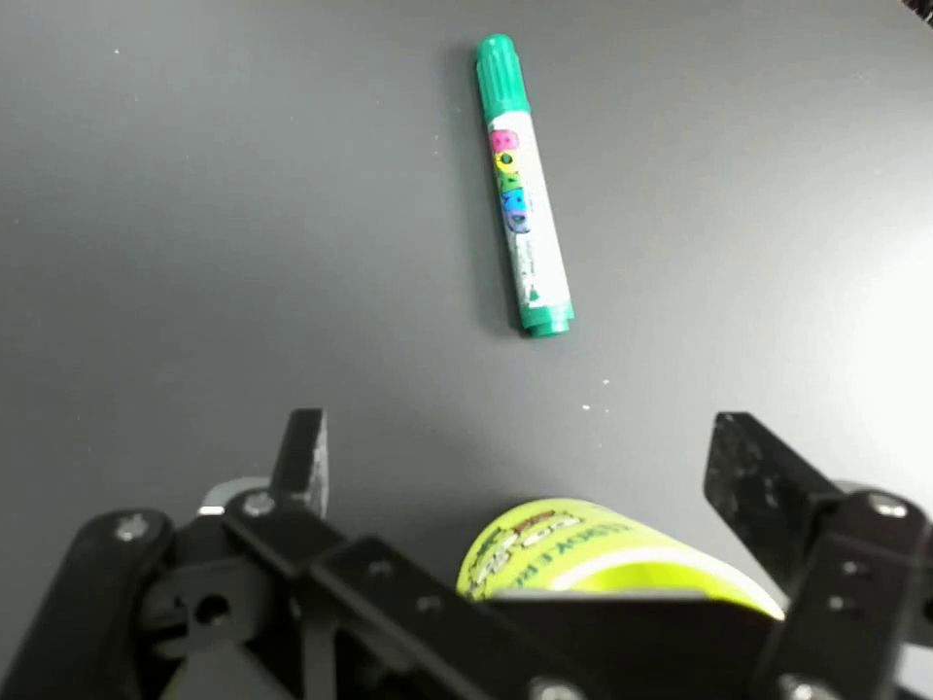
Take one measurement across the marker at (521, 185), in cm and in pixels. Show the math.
Real size ≈ 1.9 cm
Opposite edges: (497, 190), (545, 181)
Apparent size = sqrt((545 - 497)^2 + (190 - 181)^2) = 49 px
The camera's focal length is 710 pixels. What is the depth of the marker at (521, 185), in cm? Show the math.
Depth = focal length * real size / apparent size = 710 * 1.9 / 49 = 27.5 cm
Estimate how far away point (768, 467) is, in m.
0.14
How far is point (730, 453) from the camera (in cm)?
15.0
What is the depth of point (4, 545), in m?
0.28
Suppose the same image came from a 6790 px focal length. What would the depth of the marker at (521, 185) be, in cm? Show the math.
Depth = focal length * real size / apparent size = 6790 * 1.9 / 49 = 263.3 cm
